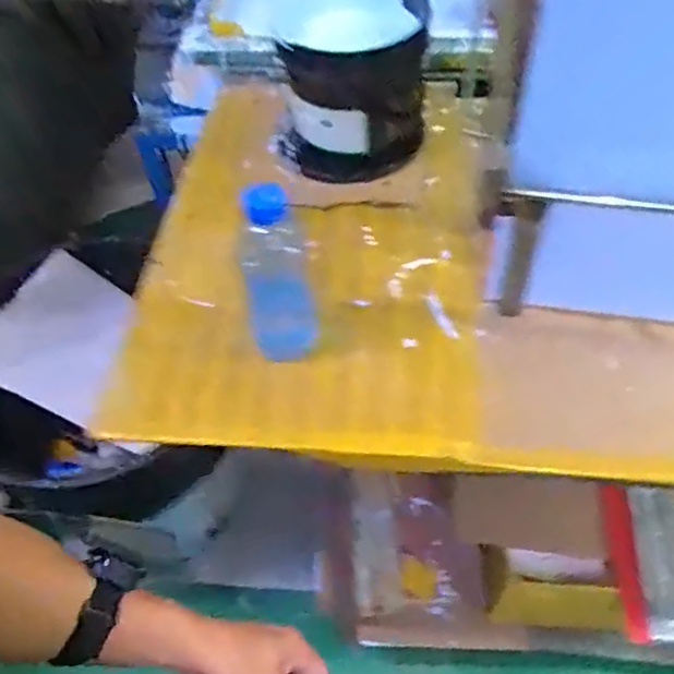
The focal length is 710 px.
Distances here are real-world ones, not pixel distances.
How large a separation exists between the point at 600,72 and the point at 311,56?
0.49m

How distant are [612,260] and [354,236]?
1.096 feet

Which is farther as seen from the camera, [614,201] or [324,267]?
[324,267]

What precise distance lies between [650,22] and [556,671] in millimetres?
1233

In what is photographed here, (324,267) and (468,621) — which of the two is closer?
(324,267)

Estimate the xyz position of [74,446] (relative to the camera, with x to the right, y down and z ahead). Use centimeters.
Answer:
(-48.1, 20.1, 129.7)

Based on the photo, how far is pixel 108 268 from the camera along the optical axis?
4.506 feet

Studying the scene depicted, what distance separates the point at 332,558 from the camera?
55.19 inches

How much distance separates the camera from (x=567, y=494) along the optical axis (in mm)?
1117

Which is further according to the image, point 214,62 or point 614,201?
point 214,62

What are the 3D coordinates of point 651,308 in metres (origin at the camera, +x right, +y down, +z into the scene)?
(0.352, -0.032, 0.791)

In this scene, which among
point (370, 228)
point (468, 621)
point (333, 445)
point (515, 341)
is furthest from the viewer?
point (468, 621)

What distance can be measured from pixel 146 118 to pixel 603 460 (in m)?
1.38

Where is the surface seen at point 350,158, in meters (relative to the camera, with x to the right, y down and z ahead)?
(0.020, -0.261, 1.037)

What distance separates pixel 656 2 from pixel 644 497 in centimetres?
89.5

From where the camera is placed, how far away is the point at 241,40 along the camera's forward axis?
48.19 inches

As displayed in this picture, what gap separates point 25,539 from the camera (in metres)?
0.51

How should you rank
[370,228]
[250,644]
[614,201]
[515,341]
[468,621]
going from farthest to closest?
[468,621]
[370,228]
[515,341]
[614,201]
[250,644]

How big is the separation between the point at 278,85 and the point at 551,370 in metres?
0.71

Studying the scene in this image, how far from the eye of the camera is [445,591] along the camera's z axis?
132.7 cm

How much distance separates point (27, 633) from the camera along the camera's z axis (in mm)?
500

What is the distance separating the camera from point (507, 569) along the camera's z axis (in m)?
1.19

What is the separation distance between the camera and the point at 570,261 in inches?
29.32
